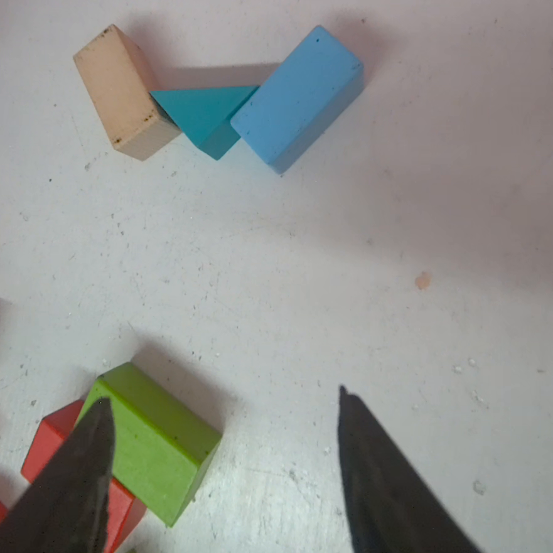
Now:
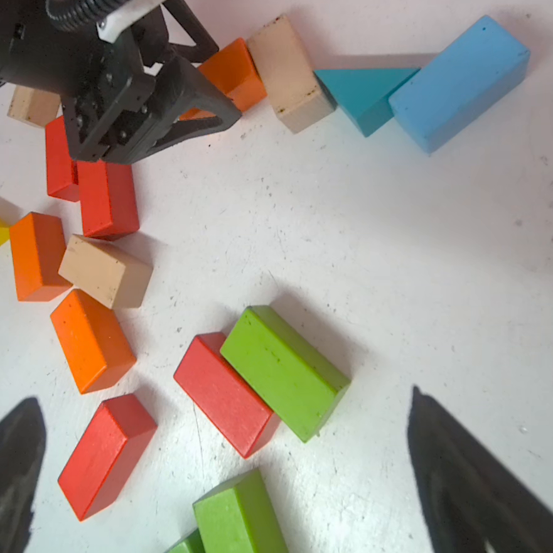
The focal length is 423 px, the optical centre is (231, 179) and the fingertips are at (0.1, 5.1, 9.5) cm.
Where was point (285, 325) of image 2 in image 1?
[149, 383]
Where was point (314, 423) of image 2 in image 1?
[179, 502]
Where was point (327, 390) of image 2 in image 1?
[190, 463]
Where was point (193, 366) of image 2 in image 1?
[43, 455]
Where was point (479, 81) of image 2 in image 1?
[316, 99]
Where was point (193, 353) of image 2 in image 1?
[40, 438]
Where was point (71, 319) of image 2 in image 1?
out of view
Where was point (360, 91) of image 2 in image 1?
[200, 114]
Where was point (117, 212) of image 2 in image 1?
out of view
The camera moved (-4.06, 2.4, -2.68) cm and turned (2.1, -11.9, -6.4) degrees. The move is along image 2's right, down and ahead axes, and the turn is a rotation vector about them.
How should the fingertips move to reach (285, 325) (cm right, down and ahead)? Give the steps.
Match in image 1: (149, 383)
Lens distortion: small
Without the rotation = (149, 383) rotated by (-2.1, 11.9, 6.4) degrees = (214, 392)
Parallax in x = 214 - 285 = -71 px
Pixels from centre = 214 - 231 = -17 px
Depth = (focal length * move right - pixels from centre * move ahead) / parallax = (423 * (-4.06) - (-17) * (-2.68)) / (-71) = (-1717.38 - 45.56) / (-71) = -1762.94 / (-71) = 24.8 cm
Right of the camera ~ 3.2 cm
Down from the camera ~ 8.0 cm
Offset = (right, down, depth) - fingertips = (3.2, 8.0, 24.8) - (0.1, 5.1, 9.5) = (3.1, 2.9, 15.3) cm
Between the fingers? no
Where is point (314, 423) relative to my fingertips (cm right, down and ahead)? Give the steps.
Match in image 1: (179, 502)
Lens distortion: small
Without the rotation = (179, 502) rotated by (-2.1, 11.9, 6.4) degrees = (230, 520)
Parallax in y = 520 - 423 = 97 px
Pixels from centre = 520 - 179 = 341 px
Depth = (focal length * move down - pixels from centre * move ahead) / parallax = (423 * 2.4 - 341 * (-2.68)) / 97 = (1015.2 - (-913.88)) / 97 = 1929.08 / 97 = 19.9 cm
Right of the camera ~ 3.9 cm
Down from the camera ~ 10.7 cm
Offset = (right, down, depth) - fingertips = (3.9, 10.7, 19.9) - (0.1, 5.1, 9.5) = (3.8, 5.6, 10.4) cm
Between the fingers? no
